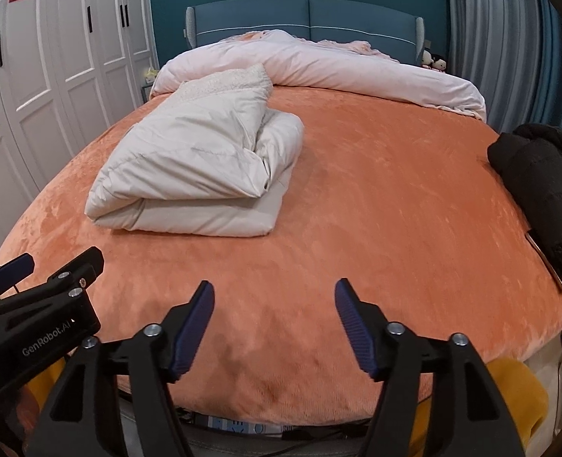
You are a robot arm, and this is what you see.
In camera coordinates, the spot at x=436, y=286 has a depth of 9 inches.
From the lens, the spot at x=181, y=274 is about 10 inches away.
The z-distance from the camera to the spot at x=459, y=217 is 12 inches.
